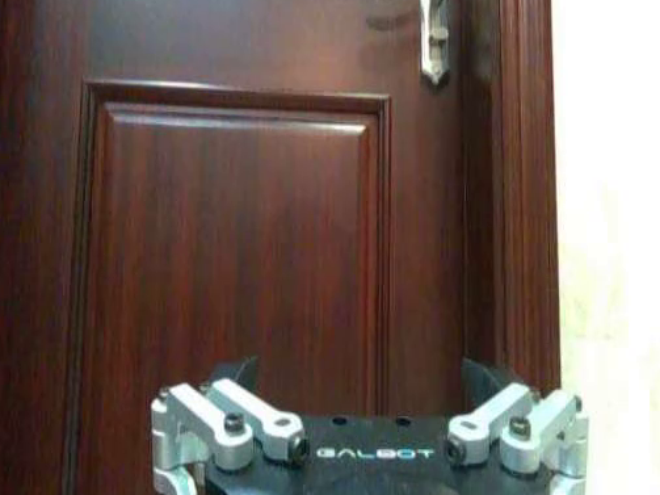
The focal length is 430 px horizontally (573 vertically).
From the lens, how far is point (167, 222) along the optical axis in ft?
2.01

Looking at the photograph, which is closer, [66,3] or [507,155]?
[507,155]

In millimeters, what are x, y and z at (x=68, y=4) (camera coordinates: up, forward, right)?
(263, 617, -376)

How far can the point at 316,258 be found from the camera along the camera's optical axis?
0.63 m

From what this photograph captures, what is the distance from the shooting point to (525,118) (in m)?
0.53

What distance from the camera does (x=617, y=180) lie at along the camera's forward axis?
0.55m

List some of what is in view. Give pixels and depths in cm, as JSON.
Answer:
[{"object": "dark door", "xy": [244, 236], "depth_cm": 62.0}]

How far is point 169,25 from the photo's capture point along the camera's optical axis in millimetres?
627

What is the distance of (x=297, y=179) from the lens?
0.63 m

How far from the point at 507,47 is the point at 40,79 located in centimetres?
64.3

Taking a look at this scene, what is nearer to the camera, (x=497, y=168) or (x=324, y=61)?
(x=497, y=168)

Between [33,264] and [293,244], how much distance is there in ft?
1.16

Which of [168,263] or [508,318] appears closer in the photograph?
[508,318]

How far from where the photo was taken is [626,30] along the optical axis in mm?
564

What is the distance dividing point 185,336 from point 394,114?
387 mm

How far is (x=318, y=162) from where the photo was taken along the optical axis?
632 millimetres

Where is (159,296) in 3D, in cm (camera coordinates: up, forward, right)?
(-5.0, 60.9, -23.8)

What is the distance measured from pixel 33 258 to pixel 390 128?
0.52m
